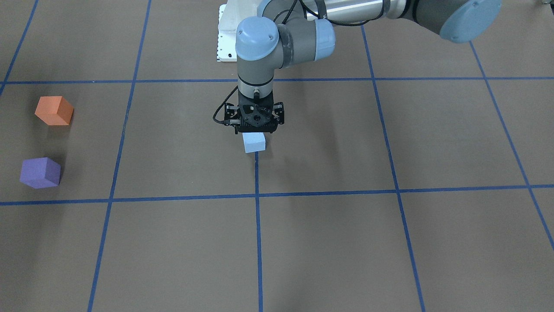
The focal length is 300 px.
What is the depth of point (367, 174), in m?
0.877
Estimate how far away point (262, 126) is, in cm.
61.9
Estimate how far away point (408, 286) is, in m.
0.750
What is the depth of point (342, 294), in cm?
74.4
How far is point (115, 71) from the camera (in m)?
0.979
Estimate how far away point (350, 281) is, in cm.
75.1
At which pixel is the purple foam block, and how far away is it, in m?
(37, 173), 0.777 m
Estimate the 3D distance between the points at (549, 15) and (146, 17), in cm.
155.8
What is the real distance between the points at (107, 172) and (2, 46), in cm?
62.1
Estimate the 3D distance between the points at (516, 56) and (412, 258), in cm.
88.7
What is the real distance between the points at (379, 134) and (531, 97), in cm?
56.5
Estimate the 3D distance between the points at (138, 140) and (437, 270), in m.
0.899
